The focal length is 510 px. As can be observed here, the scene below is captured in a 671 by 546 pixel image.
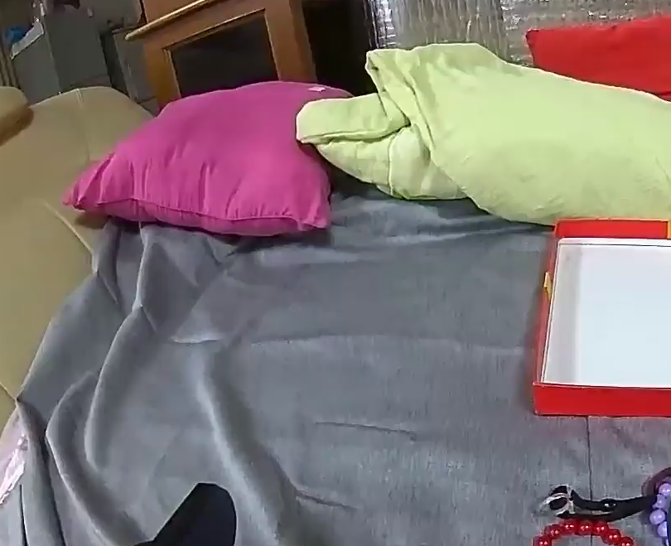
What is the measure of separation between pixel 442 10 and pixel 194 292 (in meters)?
0.828

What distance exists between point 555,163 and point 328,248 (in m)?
0.321

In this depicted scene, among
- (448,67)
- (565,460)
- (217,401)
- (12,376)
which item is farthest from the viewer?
(448,67)

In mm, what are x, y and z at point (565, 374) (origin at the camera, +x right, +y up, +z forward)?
(174, -76, 354)

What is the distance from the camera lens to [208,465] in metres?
0.387

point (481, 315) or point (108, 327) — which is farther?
point (108, 327)

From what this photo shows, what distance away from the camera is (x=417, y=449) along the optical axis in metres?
0.338

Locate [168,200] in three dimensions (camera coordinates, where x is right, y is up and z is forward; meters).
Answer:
(-0.237, 0.104, 0.688)

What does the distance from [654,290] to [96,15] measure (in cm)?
527.1

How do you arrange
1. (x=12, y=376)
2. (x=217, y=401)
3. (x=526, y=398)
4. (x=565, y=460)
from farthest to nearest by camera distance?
(x=12, y=376) > (x=217, y=401) > (x=526, y=398) > (x=565, y=460)

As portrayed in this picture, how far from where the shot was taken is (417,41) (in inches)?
43.22

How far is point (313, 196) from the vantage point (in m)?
0.669

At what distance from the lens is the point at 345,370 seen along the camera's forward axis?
442mm

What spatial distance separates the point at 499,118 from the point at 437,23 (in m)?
0.647

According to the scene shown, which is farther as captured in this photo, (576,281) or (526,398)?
(576,281)

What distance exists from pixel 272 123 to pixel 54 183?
0.421 m

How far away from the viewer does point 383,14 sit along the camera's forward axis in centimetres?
109.3

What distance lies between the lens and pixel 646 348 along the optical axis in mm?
347

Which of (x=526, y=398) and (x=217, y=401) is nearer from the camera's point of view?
(x=526, y=398)

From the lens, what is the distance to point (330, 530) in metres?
0.298

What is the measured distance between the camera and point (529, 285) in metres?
0.484

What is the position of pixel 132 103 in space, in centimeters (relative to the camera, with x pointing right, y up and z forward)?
(-49.6, 40.7, 110.6)

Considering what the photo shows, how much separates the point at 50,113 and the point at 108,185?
1.388 feet
